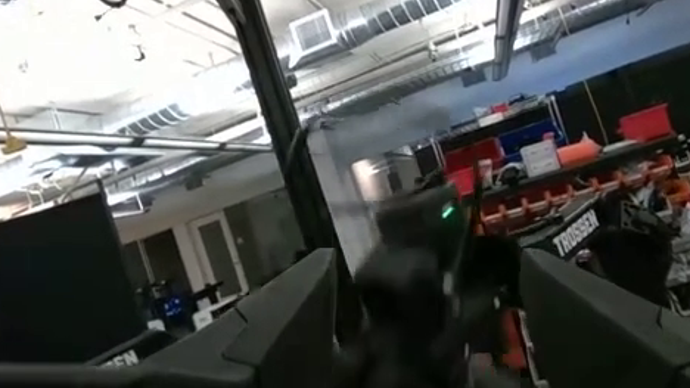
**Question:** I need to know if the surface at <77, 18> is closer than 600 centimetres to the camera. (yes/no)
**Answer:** yes

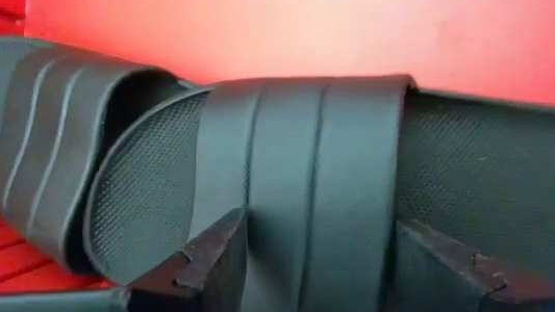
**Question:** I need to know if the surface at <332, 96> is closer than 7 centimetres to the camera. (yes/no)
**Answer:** no

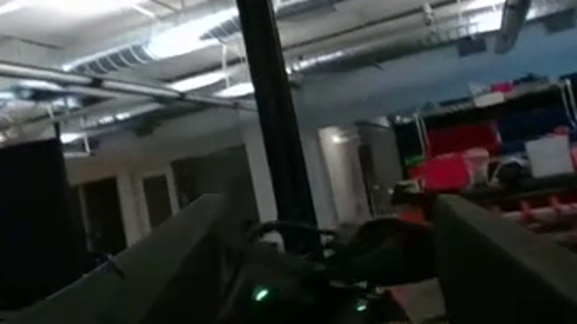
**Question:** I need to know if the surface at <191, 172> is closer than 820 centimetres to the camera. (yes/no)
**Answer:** yes

